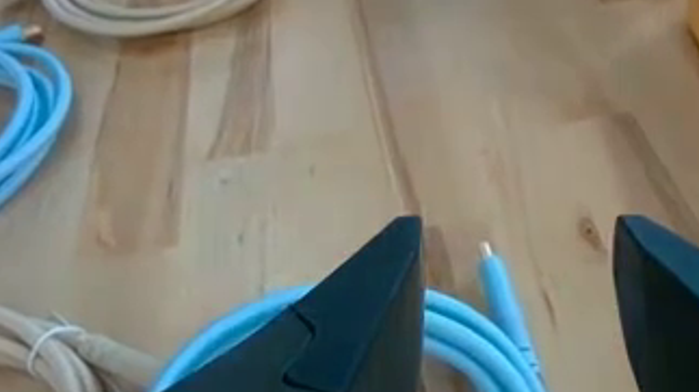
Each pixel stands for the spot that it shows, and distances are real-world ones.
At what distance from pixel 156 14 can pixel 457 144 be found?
206 millimetres

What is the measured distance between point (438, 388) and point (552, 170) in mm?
119

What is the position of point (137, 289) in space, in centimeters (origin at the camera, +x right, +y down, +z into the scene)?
(-8.4, 3.7, 30.7)

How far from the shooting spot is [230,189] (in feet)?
1.11

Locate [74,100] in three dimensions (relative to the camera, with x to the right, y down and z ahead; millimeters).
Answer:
(-143, -52, 399)

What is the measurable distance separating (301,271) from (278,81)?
5.15 inches

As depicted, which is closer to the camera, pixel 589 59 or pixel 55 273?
pixel 55 273

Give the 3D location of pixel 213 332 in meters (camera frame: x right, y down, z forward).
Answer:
(-0.045, 0.046, 0.254)

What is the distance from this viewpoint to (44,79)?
1.283 feet

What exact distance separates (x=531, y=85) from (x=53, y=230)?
236mm

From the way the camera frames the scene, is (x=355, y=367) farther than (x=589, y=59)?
No

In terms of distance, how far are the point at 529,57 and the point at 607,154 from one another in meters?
0.08

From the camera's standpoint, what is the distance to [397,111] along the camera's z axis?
36.1 cm

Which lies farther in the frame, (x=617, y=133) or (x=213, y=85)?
(x=213, y=85)

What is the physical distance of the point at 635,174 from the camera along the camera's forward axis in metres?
0.31

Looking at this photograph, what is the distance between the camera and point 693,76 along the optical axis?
346 mm

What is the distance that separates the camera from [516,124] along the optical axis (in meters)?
0.34

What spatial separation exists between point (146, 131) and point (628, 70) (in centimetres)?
25.3

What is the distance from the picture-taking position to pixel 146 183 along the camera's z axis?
349 mm

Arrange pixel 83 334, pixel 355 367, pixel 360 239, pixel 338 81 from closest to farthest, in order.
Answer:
pixel 355 367 → pixel 83 334 → pixel 360 239 → pixel 338 81

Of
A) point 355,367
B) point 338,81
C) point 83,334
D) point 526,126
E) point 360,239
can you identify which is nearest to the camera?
point 355,367

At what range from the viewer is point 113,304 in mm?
303

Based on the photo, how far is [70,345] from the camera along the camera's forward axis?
27.4cm
